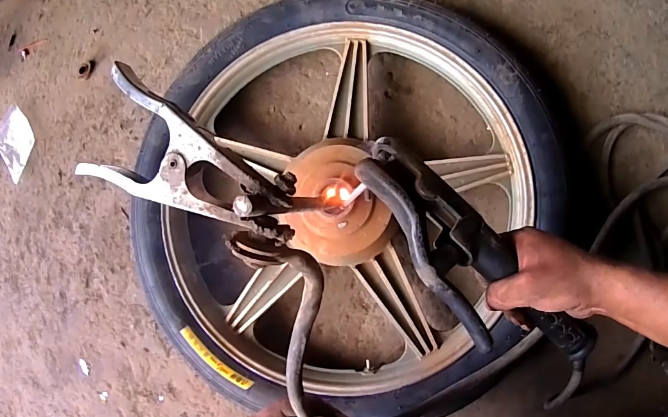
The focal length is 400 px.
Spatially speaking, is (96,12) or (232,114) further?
(96,12)

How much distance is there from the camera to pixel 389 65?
534mm

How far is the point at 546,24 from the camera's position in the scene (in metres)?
0.505

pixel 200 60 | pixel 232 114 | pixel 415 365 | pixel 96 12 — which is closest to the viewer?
pixel 415 365

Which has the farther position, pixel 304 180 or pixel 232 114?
pixel 232 114

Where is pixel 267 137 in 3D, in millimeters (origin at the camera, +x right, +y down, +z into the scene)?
(-96, -101, 553)

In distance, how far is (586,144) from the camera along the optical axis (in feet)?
1.562

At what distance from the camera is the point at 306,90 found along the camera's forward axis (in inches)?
21.58

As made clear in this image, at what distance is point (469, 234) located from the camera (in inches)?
12.52

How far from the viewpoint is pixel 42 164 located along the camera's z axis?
62.6 centimetres

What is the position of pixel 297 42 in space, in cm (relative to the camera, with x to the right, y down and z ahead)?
(-5.3, -22.5, 50.3)

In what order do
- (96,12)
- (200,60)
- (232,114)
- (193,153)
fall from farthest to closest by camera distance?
1. (96,12)
2. (232,114)
3. (200,60)
4. (193,153)

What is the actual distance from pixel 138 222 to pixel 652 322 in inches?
23.08

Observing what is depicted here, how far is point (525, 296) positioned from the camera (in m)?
0.289

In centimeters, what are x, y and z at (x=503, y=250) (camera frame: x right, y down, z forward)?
(14.5, 3.5, 31.8)

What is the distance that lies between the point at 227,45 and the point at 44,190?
469 mm

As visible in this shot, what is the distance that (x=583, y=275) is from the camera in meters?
0.276

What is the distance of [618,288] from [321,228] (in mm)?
316

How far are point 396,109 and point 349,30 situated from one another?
5.05 inches

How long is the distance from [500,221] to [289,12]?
0.400 meters

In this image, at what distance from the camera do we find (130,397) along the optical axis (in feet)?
1.832

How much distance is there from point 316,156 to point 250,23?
0.705ft

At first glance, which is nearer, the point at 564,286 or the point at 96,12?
the point at 564,286
